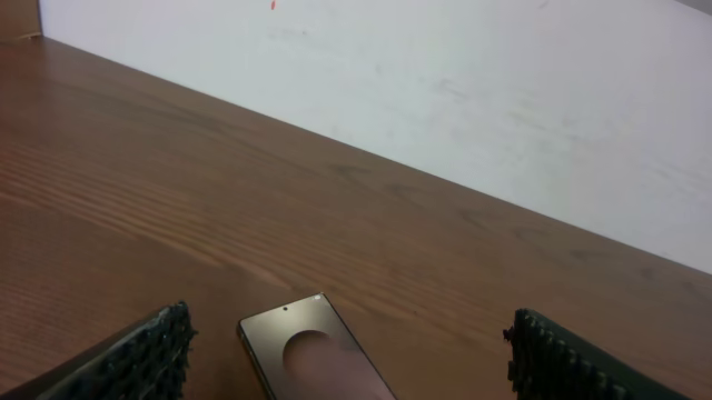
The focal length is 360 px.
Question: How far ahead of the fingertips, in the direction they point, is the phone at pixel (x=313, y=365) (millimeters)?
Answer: Looks like 105 millimeters.

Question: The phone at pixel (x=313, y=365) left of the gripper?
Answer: Yes

